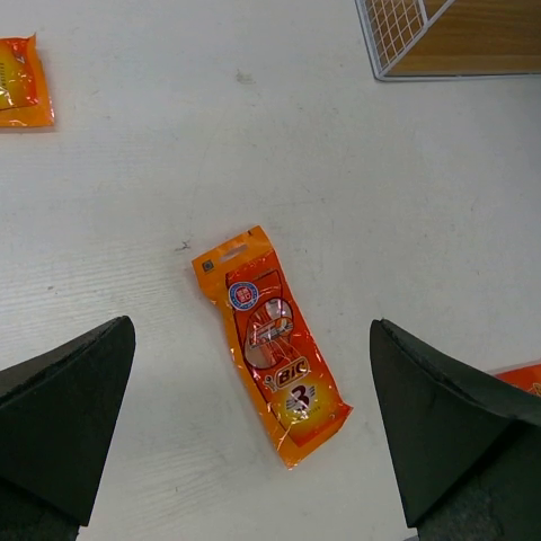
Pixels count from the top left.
**Question:** Looking down the gripper's axis, how far ahead of the tips is the orange packet seen at <282, 366>? A rough figure will do. Spell it out.
**Answer:** Ninety millimetres.

**Question:** Work out how far left or right the orange packet seen at <282, 366> is from the claw. A rough figure will do. Spell it out.
**Answer:** Right by fifteen millimetres.

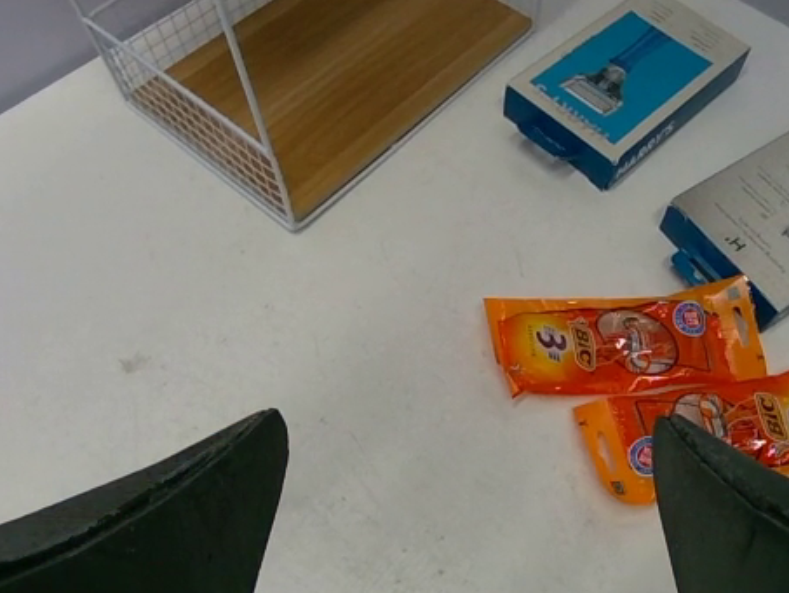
**Question:** Looking down the gripper's axis, how far ahead of the tips is the orange packet seen at <593, 346>? A rough figure will do. Spell it out.
**Answer:** Two hundred eleven millimetres.

**Question:** Work out how far left or right the orange packet seen at <593, 346> is from the claw. A rough figure will do. Spell it out.
**Answer:** Right by sixty-eight millimetres.

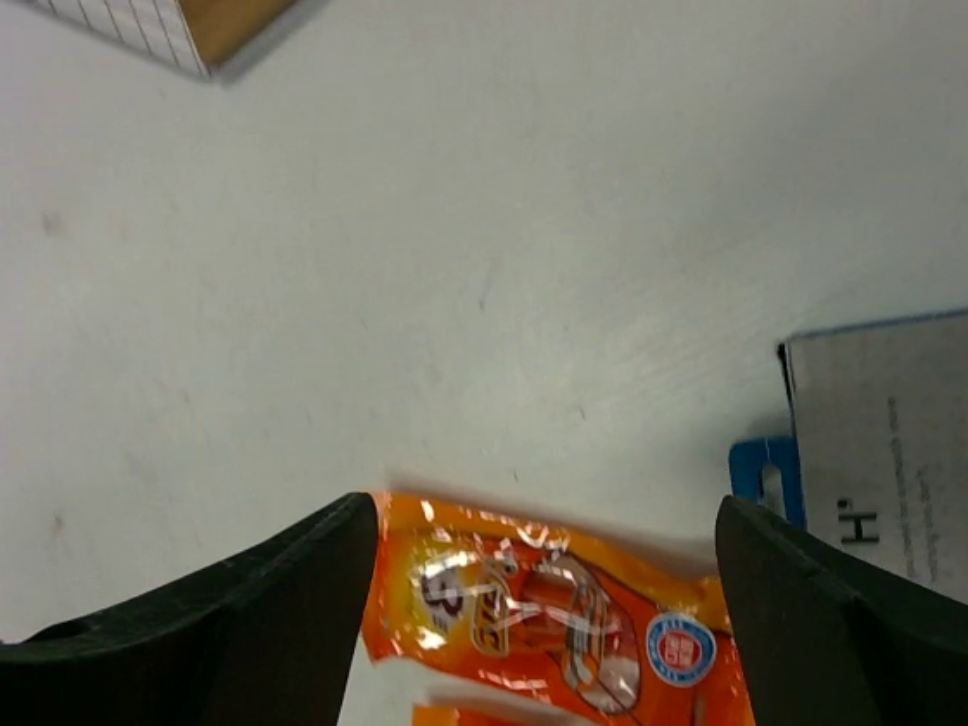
**Question:** Looking down the gripper's axis, how far ahead of the tips is the orange packet seen at <540, 612>? A rough figure will do. Spell it out.
**Answer:** Twenty-five millimetres.

